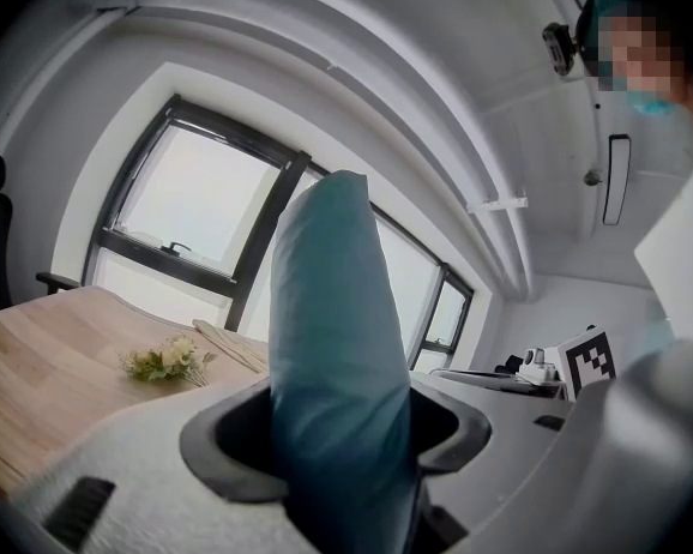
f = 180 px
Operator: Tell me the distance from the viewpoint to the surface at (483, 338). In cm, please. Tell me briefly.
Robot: The camera is 212 cm from the surface at (483, 338).
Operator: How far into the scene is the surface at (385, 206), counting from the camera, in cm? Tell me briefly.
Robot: I'd estimate 129 cm.
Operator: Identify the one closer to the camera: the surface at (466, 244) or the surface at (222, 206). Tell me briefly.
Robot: The surface at (222, 206) is nearer the lens.
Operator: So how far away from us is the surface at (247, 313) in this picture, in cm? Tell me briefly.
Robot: I'd estimate 97 cm.
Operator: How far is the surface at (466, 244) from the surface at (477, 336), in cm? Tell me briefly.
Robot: About 133 cm.
